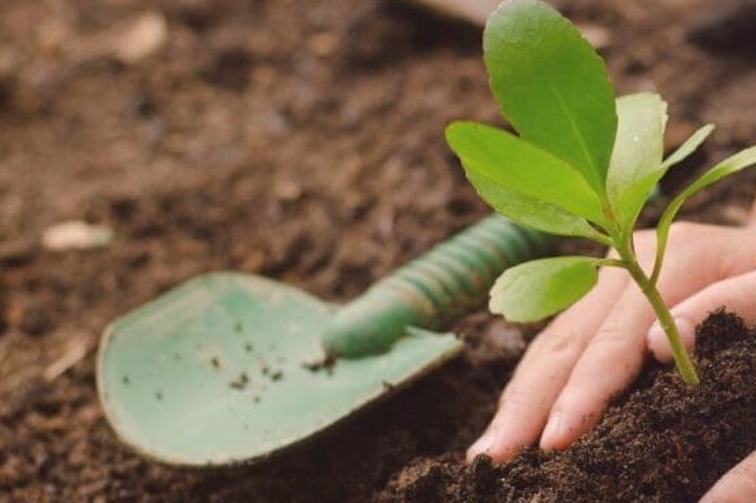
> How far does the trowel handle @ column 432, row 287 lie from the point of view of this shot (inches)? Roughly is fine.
26 in.
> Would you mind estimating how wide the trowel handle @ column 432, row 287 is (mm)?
24 mm.
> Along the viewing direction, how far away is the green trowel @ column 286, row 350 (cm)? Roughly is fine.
67 cm.
